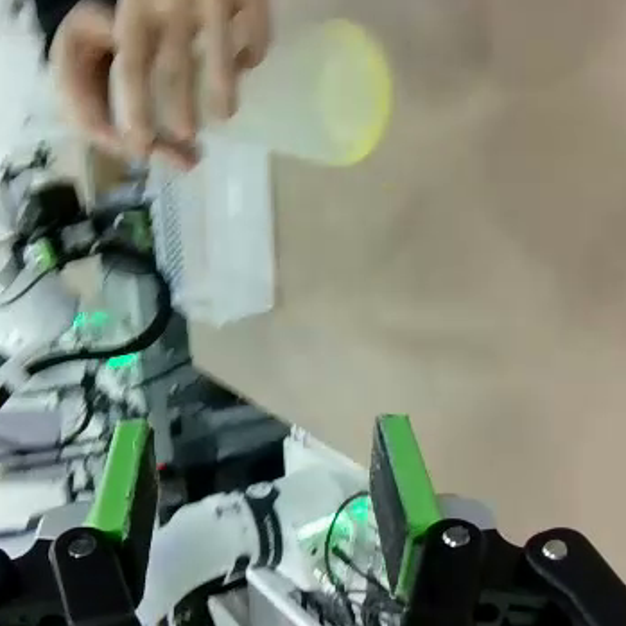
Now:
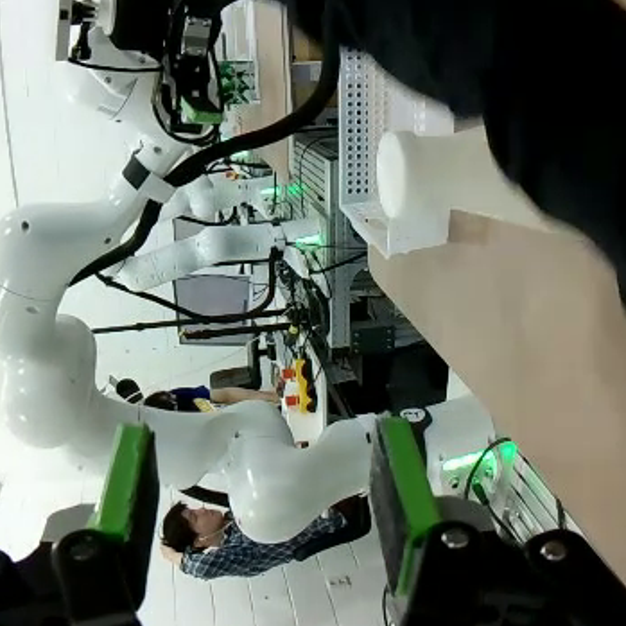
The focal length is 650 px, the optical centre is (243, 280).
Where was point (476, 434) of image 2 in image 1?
[324, 498]
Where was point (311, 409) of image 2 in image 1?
hidden
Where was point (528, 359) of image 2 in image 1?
[373, 390]
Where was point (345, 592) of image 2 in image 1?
out of view
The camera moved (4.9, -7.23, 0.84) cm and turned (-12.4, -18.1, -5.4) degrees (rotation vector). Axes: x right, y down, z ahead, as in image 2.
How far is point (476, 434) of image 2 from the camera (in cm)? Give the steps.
In image 1: (324, 498)
Lens distortion: too large to triangulate
Depth: about 86.7 cm
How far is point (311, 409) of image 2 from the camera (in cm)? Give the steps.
In image 1: hidden, so can't triangulate
Depth: about 207.1 cm
